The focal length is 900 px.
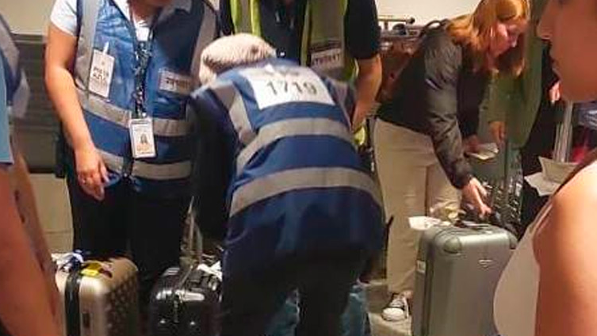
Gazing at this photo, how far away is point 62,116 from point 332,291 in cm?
88

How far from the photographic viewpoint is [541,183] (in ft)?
9.89

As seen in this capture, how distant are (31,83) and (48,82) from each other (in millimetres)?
1290

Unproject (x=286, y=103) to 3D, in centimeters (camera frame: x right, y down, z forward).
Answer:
(-2, -14, 193)

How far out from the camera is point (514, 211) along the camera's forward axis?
392 cm

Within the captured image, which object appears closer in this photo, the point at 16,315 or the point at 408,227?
the point at 16,315

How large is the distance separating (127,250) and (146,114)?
43 centimetres

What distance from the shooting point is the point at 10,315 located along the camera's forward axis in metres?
1.12

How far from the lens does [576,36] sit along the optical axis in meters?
0.78

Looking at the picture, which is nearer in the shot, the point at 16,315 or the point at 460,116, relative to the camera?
the point at 16,315

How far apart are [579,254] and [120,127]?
1.84m

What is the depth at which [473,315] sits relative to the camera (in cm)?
279

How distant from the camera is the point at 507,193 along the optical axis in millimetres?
3919

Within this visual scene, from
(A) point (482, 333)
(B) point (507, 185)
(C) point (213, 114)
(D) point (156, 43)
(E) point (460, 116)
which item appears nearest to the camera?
(C) point (213, 114)

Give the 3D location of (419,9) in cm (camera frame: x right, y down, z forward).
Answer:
(62, -82, 461)

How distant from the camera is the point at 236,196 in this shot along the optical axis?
194cm

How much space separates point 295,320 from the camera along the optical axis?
2.74 m

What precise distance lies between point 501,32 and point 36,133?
6.04 ft

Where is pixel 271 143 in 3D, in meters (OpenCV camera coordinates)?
(-0.06, -0.05, 1.91)

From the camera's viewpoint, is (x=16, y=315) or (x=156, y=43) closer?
(x=16, y=315)

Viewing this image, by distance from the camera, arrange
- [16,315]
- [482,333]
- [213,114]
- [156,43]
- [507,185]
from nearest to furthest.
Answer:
1. [16,315]
2. [213,114]
3. [156,43]
4. [482,333]
5. [507,185]

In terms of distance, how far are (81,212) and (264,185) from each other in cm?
78

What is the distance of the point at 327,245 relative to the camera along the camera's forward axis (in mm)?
1952
